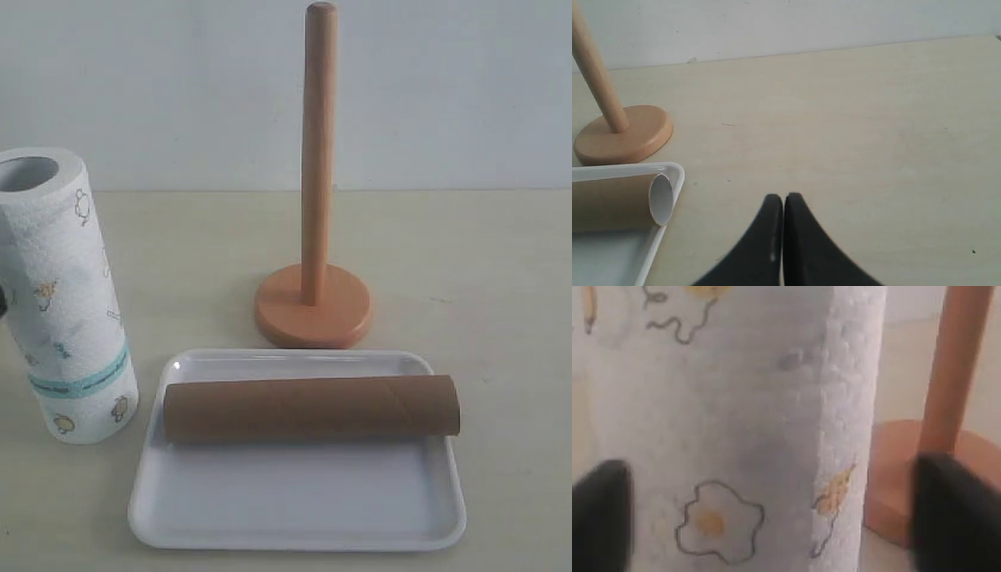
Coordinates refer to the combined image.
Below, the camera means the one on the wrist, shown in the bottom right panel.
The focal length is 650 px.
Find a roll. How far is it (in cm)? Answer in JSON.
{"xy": [736, 334], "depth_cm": 14.2}
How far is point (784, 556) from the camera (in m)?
0.168
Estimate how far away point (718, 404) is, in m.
0.149
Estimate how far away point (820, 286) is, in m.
0.142
